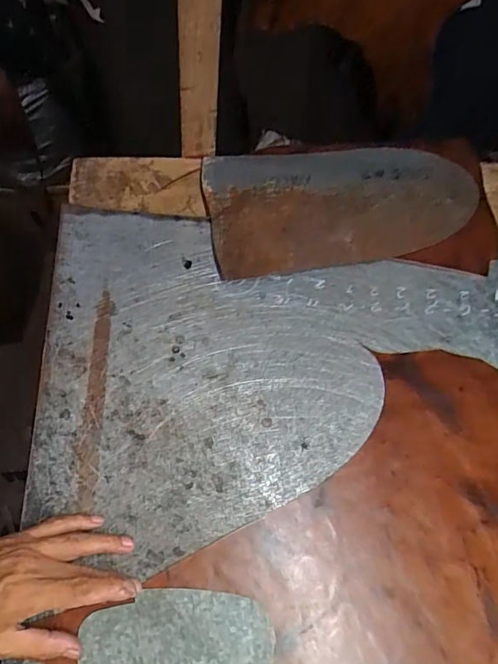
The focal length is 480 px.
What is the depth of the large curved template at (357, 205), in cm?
51.8
